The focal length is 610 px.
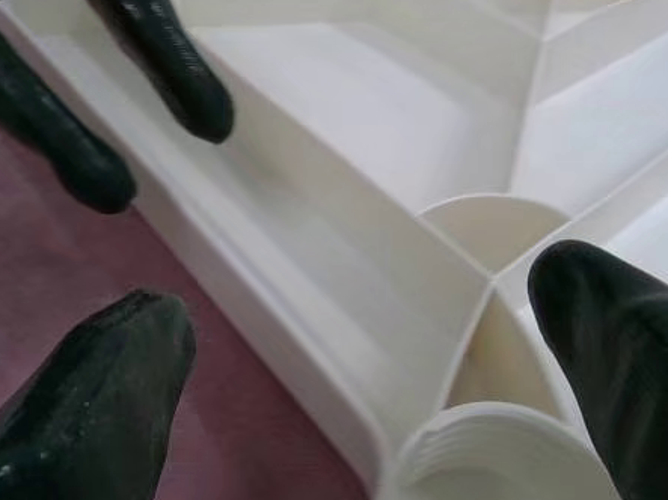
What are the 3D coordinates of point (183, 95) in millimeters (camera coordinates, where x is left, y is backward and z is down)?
(42, -168, -43)

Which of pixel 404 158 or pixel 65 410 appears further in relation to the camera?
pixel 404 158

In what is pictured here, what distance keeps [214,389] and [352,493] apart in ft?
0.167

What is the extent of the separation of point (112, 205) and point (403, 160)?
0.448 feet

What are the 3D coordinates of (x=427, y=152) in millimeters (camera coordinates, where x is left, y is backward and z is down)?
(-39, -258, -41)

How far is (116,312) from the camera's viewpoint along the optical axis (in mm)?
86

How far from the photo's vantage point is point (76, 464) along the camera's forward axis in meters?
0.062

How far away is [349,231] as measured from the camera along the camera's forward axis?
0.222 m

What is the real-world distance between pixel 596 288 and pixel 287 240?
5.63 inches

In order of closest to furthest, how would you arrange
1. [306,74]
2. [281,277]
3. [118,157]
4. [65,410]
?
[65,410] < [118,157] < [281,277] < [306,74]

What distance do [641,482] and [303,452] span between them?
0.374 ft

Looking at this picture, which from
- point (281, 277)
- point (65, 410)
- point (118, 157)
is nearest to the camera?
point (65, 410)

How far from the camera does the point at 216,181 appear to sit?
0.233 metres

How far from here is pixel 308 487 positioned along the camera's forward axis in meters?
0.167

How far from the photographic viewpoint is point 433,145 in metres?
0.261

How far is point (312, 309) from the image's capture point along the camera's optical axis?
0.646 ft

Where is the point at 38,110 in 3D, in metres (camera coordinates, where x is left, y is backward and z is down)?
(0.066, -0.136, -0.031)

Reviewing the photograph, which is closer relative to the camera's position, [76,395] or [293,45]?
[76,395]

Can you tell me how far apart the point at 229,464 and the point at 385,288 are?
0.249 ft

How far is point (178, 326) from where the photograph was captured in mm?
98

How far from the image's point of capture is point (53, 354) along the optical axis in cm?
7.5

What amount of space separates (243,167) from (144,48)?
8.2 cm

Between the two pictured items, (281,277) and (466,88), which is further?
(466,88)
